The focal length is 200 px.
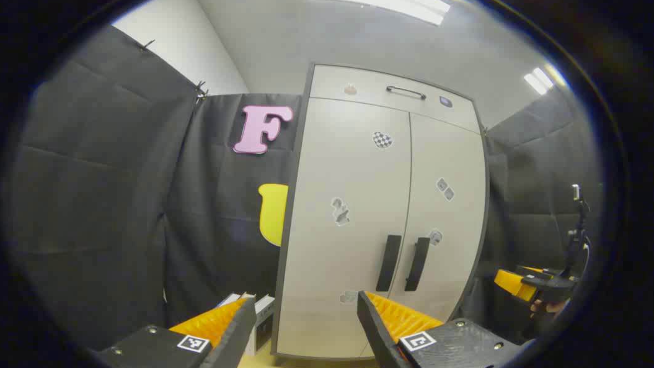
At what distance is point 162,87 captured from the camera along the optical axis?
665 millimetres

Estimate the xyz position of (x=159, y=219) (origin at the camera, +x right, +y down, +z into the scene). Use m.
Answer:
(-0.831, 0.185, 0.709)

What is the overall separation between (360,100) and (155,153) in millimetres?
951

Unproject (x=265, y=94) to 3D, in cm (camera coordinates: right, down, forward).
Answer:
(-35.5, -63.6, 106.0)

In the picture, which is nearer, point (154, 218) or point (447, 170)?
point (447, 170)

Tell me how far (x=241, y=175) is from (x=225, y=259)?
1.636 ft

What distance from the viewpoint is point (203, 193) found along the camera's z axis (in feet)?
2.860

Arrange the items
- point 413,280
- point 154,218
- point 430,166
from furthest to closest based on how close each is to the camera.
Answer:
point 154,218, point 430,166, point 413,280

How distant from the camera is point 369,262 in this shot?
429 mm

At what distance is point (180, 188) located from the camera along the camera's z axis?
0.833 metres

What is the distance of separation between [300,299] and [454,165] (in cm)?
57.3

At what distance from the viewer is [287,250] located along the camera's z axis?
16.77 inches

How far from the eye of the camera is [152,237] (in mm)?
643

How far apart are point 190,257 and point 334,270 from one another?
0.838 metres

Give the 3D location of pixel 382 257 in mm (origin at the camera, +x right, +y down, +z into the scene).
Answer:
(136, 194, 432)

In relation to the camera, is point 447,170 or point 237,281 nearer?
point 447,170

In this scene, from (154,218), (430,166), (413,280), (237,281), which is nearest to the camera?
(413,280)

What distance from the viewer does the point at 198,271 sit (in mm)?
784

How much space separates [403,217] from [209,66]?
211.2cm

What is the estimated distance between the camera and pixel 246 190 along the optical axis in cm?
92.6

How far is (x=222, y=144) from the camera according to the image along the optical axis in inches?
37.63

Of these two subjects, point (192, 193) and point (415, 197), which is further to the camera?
point (192, 193)

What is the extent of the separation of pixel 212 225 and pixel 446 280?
3.368 feet
